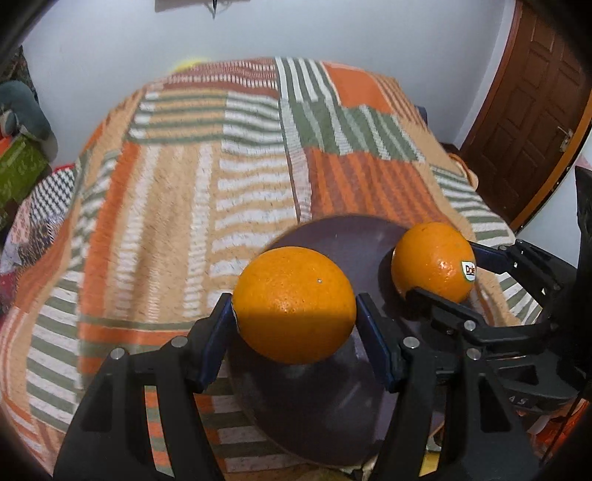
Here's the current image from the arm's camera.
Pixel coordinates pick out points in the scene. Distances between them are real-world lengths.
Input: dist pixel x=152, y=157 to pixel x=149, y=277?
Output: About 0.131 m.
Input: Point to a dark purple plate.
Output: x=333, y=407
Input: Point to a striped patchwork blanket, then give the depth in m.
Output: x=185, y=192, 0.202 m
